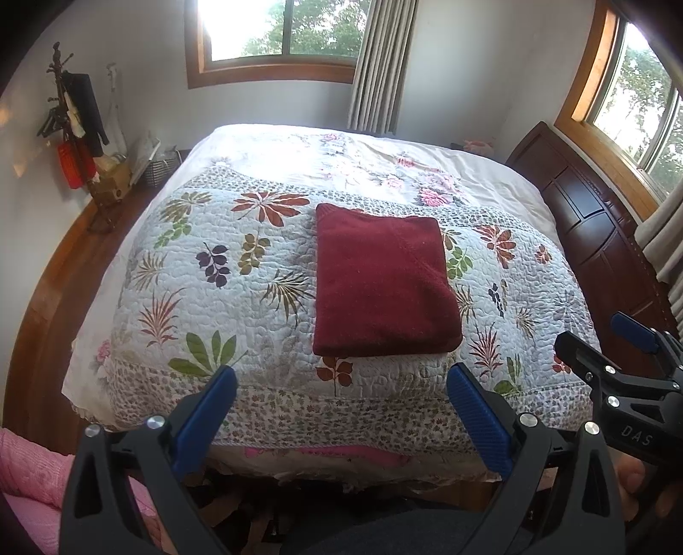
est. distance the dark red garment seen at 384,282 to the quilt seen at 214,273 (cm)	30.1
the dark red garment seen at 384,282 depth from viewpoint (cm)	41.0
the spot at 172,209–the spot at 391,322 distance (cm)	53.3
the spot at 128,208 depth (from camera) (cm)	157.9
farther of the spot at 282,466 and the quilt seen at 214,273	spot at 282,466
